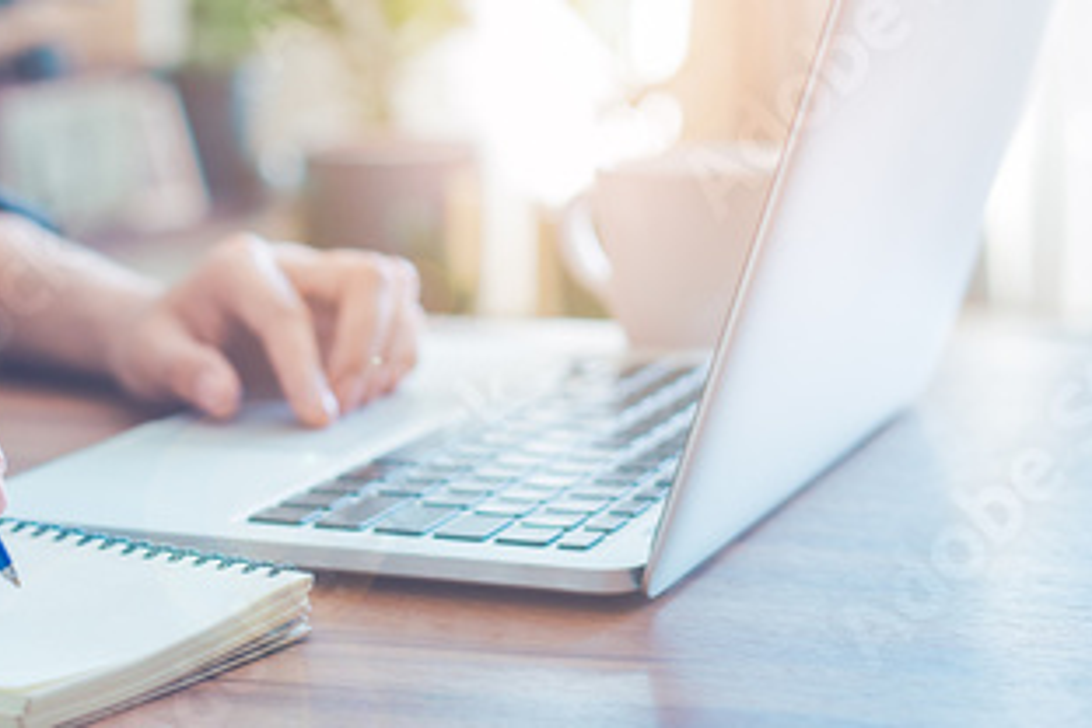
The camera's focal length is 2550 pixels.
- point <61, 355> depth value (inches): 42.5
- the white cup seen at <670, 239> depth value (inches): 39.2
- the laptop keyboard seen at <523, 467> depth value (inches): 32.1
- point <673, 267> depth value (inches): 39.6
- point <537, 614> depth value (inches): 27.5
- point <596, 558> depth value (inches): 27.9
